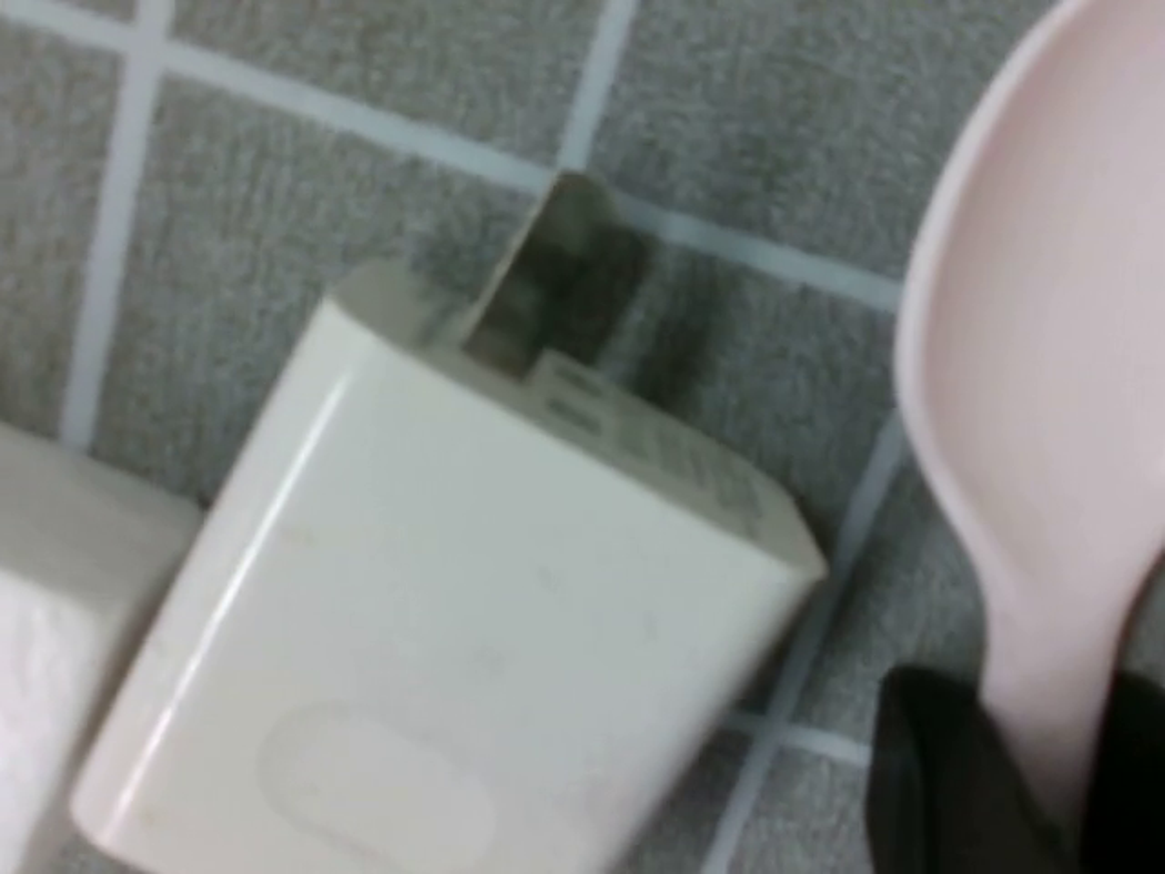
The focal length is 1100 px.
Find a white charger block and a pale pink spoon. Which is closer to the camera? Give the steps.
White charger block: pixel (476, 599), depth ≈ 8.1 cm
Pale pink spoon: pixel (1033, 308), depth ≈ 10.8 cm
Compare the depths: 8.1 < 10.8
Closer: white charger block
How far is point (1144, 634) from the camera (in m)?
0.120
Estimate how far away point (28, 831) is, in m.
0.095
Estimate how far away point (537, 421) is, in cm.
7.7
